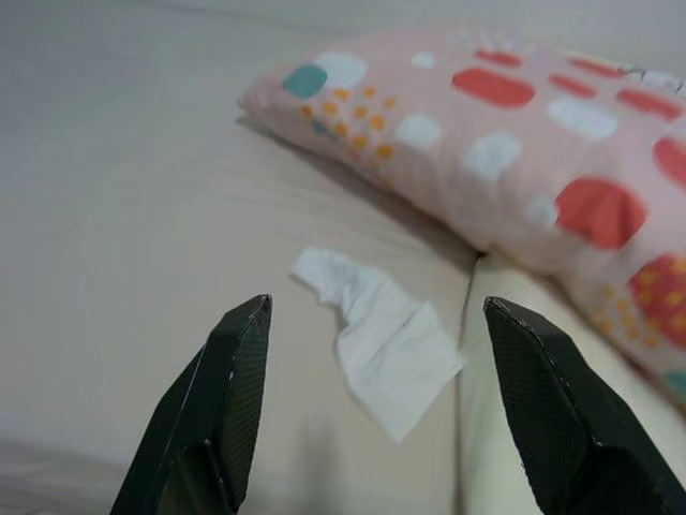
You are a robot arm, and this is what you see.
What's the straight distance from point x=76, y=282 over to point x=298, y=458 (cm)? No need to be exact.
25 cm
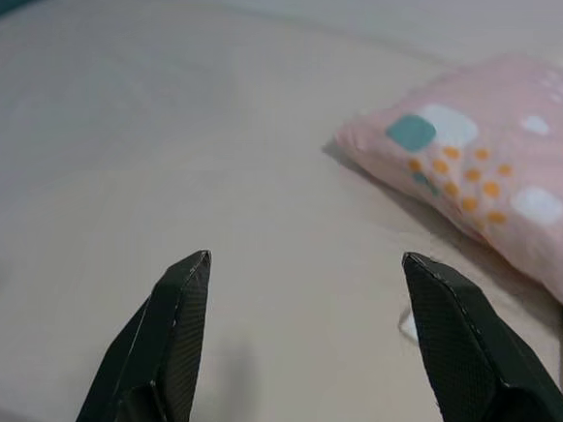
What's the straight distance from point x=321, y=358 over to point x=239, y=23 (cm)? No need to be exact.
74 cm
